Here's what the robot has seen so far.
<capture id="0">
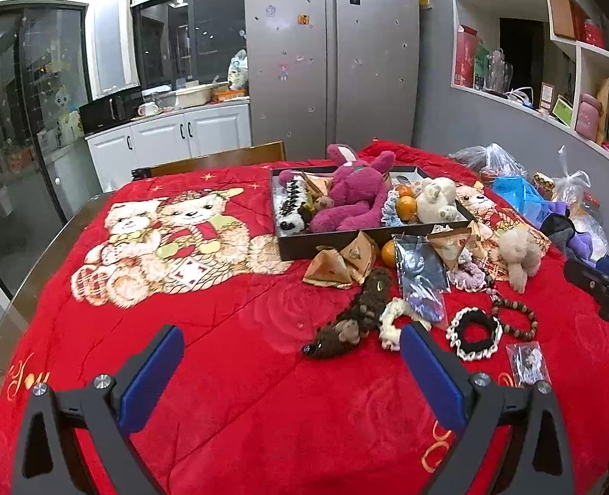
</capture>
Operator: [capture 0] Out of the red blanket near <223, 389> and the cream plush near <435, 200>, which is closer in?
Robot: the red blanket
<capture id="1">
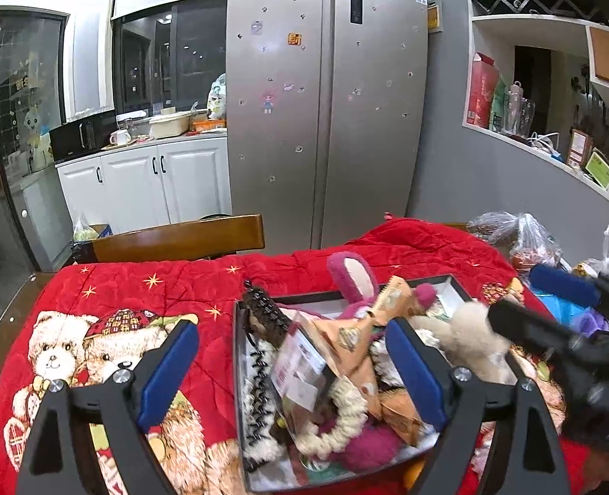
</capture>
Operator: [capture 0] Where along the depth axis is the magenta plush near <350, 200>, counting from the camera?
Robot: about 39.0 cm
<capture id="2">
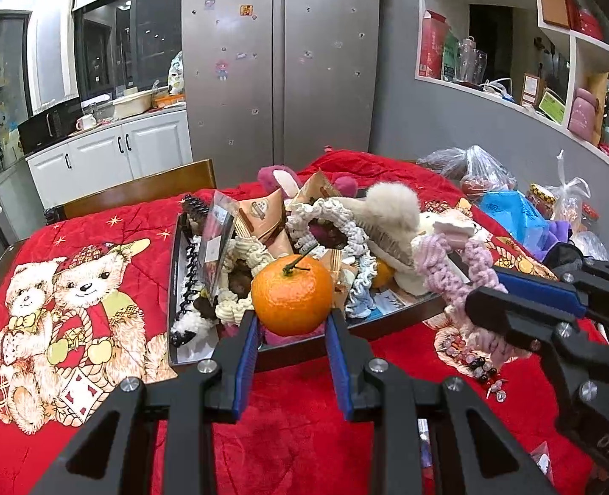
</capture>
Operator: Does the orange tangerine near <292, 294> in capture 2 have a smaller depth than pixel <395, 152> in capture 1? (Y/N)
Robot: Y
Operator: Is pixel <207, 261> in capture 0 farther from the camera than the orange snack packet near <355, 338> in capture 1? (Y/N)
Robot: Y
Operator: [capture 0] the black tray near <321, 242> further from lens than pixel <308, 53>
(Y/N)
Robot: N
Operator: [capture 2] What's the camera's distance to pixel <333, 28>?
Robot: about 84.3 cm
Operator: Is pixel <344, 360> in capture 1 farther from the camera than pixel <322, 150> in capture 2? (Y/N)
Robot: N
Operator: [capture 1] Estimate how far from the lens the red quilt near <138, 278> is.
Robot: about 35.0 cm
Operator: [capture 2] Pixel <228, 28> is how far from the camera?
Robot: about 74.7 cm
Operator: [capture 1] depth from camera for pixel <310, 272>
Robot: about 38.9 cm
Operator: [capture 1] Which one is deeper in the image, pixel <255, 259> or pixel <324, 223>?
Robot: pixel <324, 223>
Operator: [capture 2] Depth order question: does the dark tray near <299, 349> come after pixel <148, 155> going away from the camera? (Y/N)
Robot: N
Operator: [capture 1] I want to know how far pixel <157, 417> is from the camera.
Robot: about 6.2 cm
